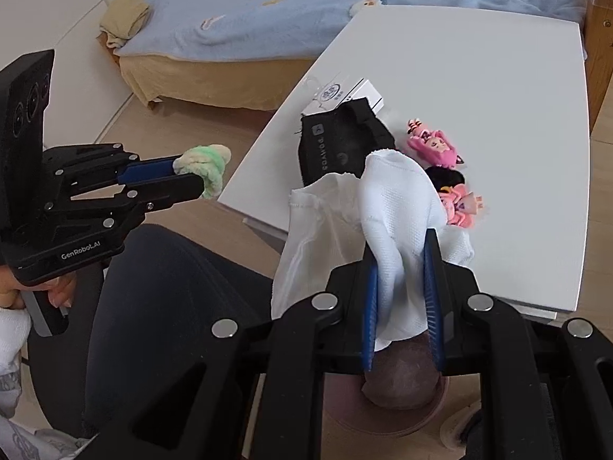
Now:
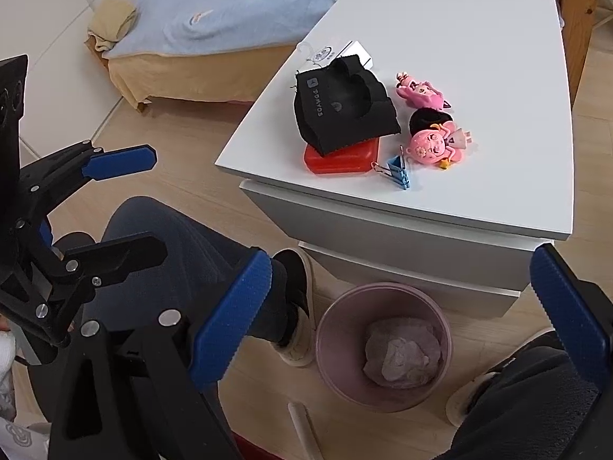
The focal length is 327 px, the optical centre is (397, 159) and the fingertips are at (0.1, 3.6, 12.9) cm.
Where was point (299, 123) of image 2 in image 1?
[302, 172]
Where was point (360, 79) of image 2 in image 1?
[368, 129]
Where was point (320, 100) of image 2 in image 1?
[325, 150]
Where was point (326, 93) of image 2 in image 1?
[332, 142]
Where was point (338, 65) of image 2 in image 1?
[346, 110]
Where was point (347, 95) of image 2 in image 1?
[354, 146]
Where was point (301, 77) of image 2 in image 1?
[307, 122]
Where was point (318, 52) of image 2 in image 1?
[326, 90]
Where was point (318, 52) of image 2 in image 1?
[325, 90]
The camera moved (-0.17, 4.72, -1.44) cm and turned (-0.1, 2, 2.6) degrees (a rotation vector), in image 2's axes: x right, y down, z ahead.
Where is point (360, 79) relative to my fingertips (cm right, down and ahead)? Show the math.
In image 1: (368, 129)
Lens distortion: small
With the camera's turn undone = (368, 129) rotated by (0.1, -2, -2.6) degrees = (355, 130)
Parallax in y = 130 - 79 = 51 px
Pixels from centre = 130 - 159 = -29 px
Depth = (focal length * move down - pixels from centre * move ahead) / parallax = (327 * 4.72 - (-29) * (-1.44)) / 51 = (1543.44 - 41.76) / 51 = 1501.68 / 51 = 29.4 cm
Right of the camera: about -3.5 cm
Down from the camera: about -7.4 cm
Offset = (right, down, depth) - fingertips = (-3.5, -7.4, 29.4) - (0.1, 3.6, 12.9) = (-3.6, -11.0, 16.5) cm
Between the fingers? no
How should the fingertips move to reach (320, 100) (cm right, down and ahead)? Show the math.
In image 1: (325, 150)
Lens distortion: small
With the camera's turn undone = (325, 150) rotated by (0.1, -2, -2.6) degrees = (313, 153)
Parallax in y = 153 - 100 = 53 px
Pixels from centre = 153 - 159 = -6 px
Depth = (focal length * move down - pixels from centre * move ahead) / parallax = (327 * 4.72 - (-6) * (-1.44)) / 53 = (1543.44 - 8.64) / 53 = 1534.8 / 53 = 29.0 cm
Right of the camera: about -7.0 cm
Down from the camera: about -5.4 cm
Offset = (right, down, depth) - fingertips = (-7.0, -5.4, 29.0) - (0.1, 3.6, 12.9) = (-7.1, -9.0, 16.1) cm
Between the fingers? no
